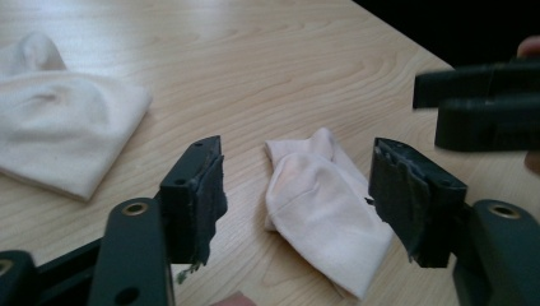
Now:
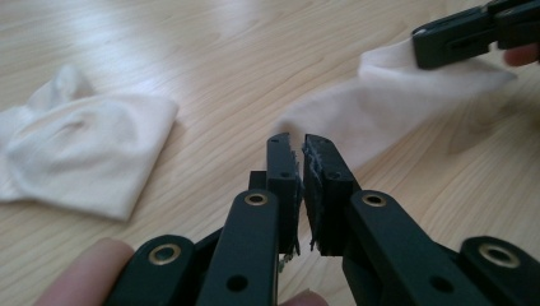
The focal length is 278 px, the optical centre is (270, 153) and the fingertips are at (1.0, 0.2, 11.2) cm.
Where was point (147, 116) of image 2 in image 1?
[120, 102]
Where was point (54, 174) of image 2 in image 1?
[16, 142]
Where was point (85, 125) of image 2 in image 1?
[57, 99]
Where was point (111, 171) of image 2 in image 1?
[79, 149]
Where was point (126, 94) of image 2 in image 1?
[100, 76]
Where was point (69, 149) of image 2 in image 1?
[37, 120]
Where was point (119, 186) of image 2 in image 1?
[85, 165]
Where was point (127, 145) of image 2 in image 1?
[99, 127]
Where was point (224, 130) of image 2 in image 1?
[193, 129]
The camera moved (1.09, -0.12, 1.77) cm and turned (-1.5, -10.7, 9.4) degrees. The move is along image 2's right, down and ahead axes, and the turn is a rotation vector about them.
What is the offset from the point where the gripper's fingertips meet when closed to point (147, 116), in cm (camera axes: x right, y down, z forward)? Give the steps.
In image 1: (120, 102)
Lens distortion: small
Without the rotation = (120, 102) rotated by (1.5, 10.7, -9.4) degrees = (175, 118)
Disparity in x = 175 - 147 = 28 px
Pixels from centre = 175 - 270 = -95 px
Depth = (focal length * move right - pixels from centre * move ahead) / disparity = (278 * 1.09 - (-95) * 1.77) / 28 = (303.02 - (-168.15)) / 28 = 471.17 / 28 = 16.8 cm
Right of the camera = (x - centre x) * depth / focal length = (147 - 270) * 16.8 / 278 = -7.4 cm
Down from the camera = (y - centre y) * depth / focal length = (116 - 153) * 16.8 / 278 = -2.2 cm
Offset = (right, down, depth) - fingertips = (-7.4, -2.2, 16.8) - (1.0, 0.2, 11.2) = (-8.4, -2.4, 5.6) cm
Would closing now pinch that exact spot? no
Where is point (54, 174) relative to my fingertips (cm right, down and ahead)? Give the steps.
In image 1: (16, 142)
Lens distortion: small
Without the rotation = (16, 142) rotated by (1.5, 10.7, -9.4) degrees = (99, 169)
Disparity in x = 99 - 54 = 45 px
Pixels from centre = 99 - 270 = -171 px
Depth = (focal length * move right - pixels from centre * move ahead) / disparity = (278 * 1.09 - (-171) * 1.77) / 45 = (303.02 - (-302.67)) / 45 = 605.69 / 45 = 13.5 cm
Right of the camera = (x - centre x) * depth / focal length = (54 - 270) * 13.5 / 278 = -10.5 cm
Down from the camera = (y - centre y) * depth / focal length = (174 - 153) * 13.5 / 278 = 1.0 cm
Offset = (right, down, depth) - fingertips = (-10.5, 1.0, 13.5) - (1.0, 0.2, 11.2) = (-11.5, 0.8, 2.3) cm
Would closing now pinch that exact spot? no
